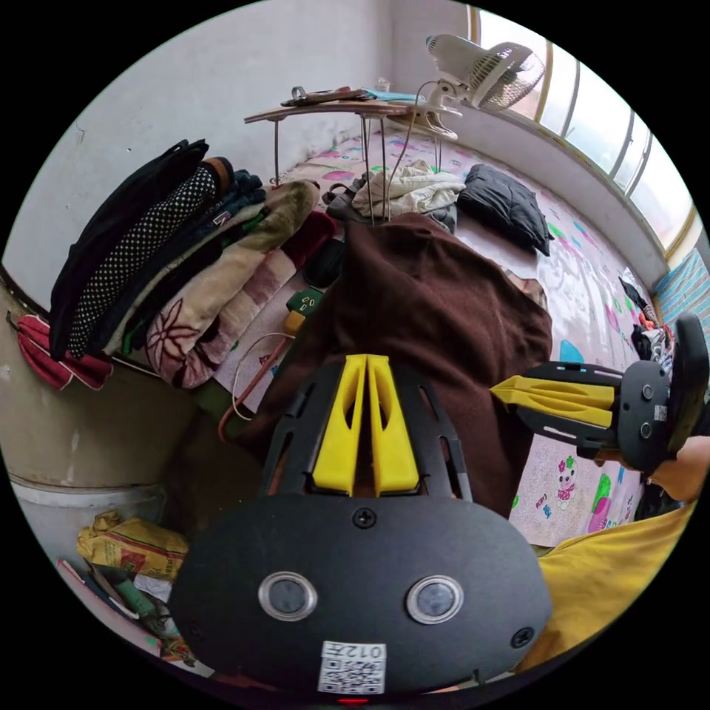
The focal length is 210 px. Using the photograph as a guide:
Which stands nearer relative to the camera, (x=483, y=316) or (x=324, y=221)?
(x=483, y=316)

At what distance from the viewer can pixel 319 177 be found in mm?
617

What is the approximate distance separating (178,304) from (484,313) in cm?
39.9

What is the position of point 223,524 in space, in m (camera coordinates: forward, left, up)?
(0.041, 0.038, -0.046)

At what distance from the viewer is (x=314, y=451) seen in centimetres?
7.0

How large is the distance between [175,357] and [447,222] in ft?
2.077

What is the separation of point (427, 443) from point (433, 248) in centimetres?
18.2

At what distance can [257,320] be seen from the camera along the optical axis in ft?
1.263

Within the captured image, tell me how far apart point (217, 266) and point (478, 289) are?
0.363 metres

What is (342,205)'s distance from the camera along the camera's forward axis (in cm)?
45.8

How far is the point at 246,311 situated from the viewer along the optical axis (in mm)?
354

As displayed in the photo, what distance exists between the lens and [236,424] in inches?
12.36

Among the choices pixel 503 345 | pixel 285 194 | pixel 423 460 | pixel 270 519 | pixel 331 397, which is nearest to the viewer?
pixel 270 519

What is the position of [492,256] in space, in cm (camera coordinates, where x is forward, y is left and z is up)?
(45.5, -36.4, 28.3)

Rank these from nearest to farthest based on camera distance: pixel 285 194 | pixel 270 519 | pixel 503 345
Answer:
pixel 270 519 → pixel 503 345 → pixel 285 194

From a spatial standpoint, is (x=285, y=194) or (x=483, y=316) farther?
(x=285, y=194)

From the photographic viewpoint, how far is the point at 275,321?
1.259ft

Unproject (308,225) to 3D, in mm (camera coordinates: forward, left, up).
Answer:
(402, 112, 300)

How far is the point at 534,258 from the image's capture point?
46.0 cm

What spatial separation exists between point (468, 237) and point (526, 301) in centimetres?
41.5

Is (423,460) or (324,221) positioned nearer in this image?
(423,460)

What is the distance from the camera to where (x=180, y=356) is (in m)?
0.249

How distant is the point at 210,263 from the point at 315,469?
0.352m
